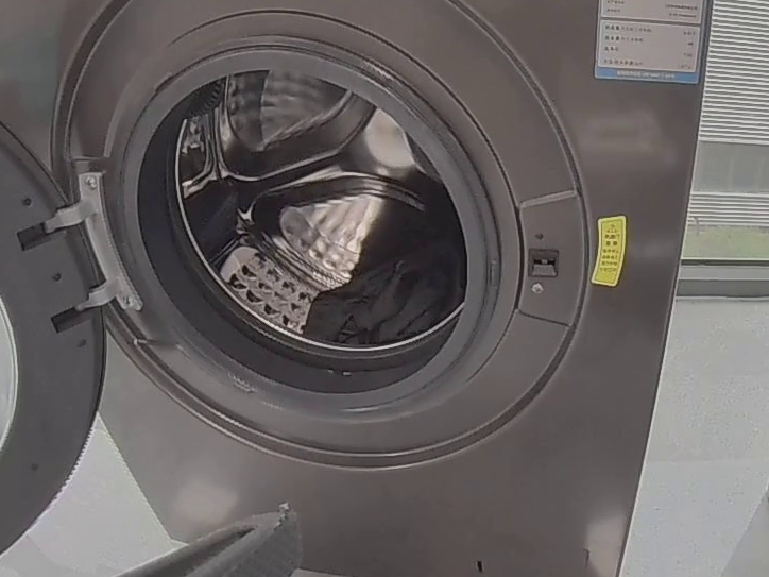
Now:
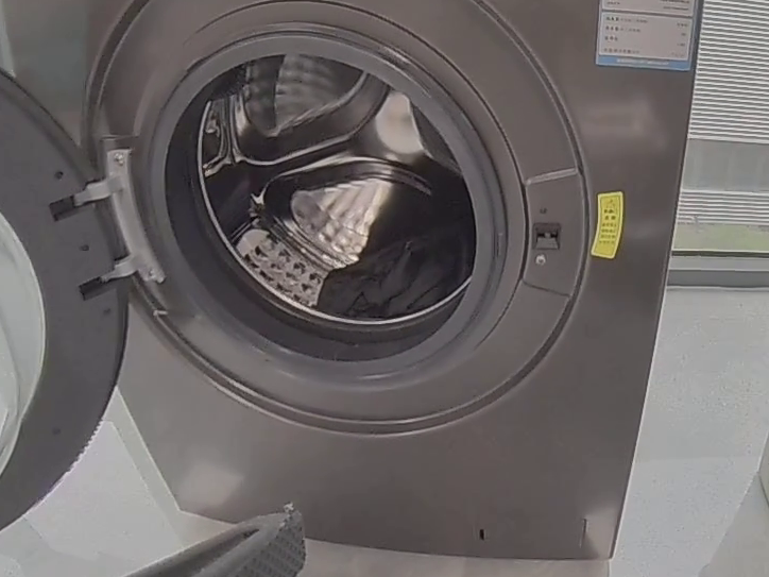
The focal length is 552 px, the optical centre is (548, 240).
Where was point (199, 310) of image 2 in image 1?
[179, 340]
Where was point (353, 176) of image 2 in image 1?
[343, 192]
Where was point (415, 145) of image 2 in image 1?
[406, 158]
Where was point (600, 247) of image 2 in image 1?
[601, 274]
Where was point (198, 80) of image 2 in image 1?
[169, 98]
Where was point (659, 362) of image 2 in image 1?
[663, 378]
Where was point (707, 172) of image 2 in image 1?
[708, 174]
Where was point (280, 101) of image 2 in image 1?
[268, 113]
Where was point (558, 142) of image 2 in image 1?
[554, 162]
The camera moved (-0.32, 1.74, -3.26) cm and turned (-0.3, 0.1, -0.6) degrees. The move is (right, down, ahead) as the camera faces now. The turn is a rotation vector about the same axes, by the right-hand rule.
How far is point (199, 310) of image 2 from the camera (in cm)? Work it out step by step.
Match in image 1: (179, 340)
Lens distortion: too large to triangulate
Depth by eye ~ 47.2 cm
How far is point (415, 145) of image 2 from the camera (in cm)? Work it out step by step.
Match in image 1: (406, 158)
Lens distortion: small
Without the rotation = (406, 158) rotated by (0.3, -0.1, 0.6) degrees = (406, 154)
Parallax in x = 406 - 415 = -9 px, too small to triangulate
Depth by eye ~ 68.0 cm
